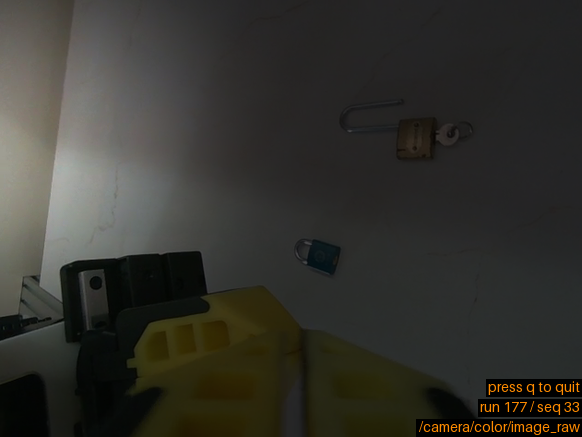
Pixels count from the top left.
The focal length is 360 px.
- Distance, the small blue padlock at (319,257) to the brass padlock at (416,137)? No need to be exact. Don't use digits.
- twelve centimetres
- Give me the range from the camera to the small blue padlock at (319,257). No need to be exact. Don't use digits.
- thirty-one centimetres
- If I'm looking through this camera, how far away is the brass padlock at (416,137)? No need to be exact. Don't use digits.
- twenty-seven centimetres
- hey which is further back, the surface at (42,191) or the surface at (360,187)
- the surface at (42,191)
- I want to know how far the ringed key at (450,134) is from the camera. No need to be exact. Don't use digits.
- twenty-six centimetres
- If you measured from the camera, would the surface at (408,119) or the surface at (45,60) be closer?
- the surface at (408,119)
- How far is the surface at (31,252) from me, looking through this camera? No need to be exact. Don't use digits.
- sixty-five centimetres
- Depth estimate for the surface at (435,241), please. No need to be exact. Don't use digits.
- twenty-seven centimetres
